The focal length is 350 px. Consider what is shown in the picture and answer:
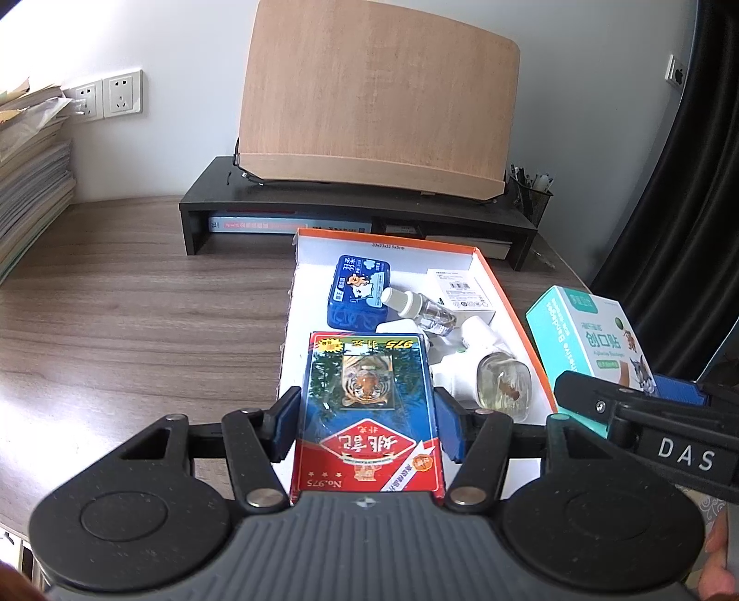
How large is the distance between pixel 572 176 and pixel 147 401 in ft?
2.74

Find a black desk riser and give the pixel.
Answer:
(351, 208)

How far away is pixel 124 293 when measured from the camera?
0.33 metres

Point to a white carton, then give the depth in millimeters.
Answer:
[459, 288], 383 millimeters

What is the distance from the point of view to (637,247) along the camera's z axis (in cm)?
65.0

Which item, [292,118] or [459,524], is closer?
[459,524]

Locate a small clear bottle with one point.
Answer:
[420,312]

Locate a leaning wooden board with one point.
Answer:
(374, 102)

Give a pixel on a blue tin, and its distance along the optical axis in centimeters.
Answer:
(360,291), 34.1 centimeters

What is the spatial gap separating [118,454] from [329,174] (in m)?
0.42

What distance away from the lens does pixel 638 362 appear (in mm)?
153

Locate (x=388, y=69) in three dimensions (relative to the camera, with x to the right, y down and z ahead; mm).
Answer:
(27, -327, 373)

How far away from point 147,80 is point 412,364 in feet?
2.04

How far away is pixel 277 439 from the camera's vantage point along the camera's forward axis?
0.10 meters

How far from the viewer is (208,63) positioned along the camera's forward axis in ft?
1.32

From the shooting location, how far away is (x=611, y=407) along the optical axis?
10.7cm

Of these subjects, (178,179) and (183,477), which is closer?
(183,477)

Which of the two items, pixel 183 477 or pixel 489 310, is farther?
pixel 489 310

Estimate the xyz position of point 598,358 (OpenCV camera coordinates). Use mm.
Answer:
(115, 21, 143)

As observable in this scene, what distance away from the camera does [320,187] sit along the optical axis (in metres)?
0.43

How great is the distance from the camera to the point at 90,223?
0.43 meters

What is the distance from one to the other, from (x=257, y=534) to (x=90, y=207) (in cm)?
71.2
